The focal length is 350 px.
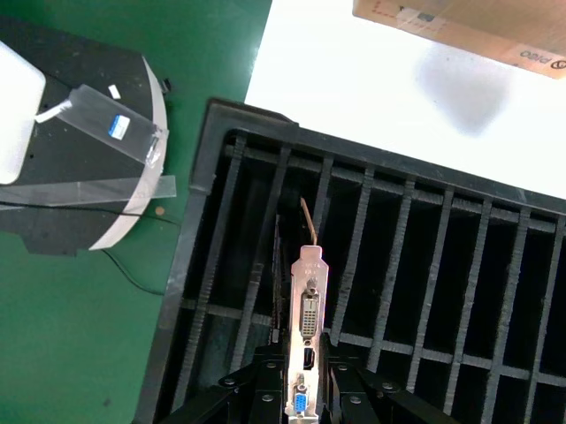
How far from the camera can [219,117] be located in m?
0.274

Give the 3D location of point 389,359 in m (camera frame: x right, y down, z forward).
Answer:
(0.102, 0.143, 0.337)

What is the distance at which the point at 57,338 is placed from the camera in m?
1.027

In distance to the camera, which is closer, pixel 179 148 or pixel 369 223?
pixel 369 223

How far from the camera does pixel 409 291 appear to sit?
0.340 metres

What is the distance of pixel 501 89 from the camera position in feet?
1.550

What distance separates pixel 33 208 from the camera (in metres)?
0.828

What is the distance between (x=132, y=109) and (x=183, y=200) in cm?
31.1

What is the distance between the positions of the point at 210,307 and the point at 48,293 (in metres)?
0.984

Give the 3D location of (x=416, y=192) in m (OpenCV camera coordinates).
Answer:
(0.121, -0.020, 0.320)

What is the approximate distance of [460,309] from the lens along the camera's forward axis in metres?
0.325

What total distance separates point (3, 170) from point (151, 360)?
2.477 feet

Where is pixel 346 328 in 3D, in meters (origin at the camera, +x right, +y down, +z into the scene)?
(0.056, 0.105, 0.318)

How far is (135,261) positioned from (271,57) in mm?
831

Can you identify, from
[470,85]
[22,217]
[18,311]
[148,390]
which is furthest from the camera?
[18,311]

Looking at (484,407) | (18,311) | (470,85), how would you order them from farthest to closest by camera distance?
(18,311), (470,85), (484,407)

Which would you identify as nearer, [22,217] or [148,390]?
[148,390]

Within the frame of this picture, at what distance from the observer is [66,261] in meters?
1.034

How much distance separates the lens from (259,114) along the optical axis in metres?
0.276

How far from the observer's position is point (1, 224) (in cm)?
82.3

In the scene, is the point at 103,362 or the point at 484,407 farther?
the point at 103,362

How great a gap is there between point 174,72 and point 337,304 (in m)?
1.012

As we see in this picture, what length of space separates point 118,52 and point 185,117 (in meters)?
0.264
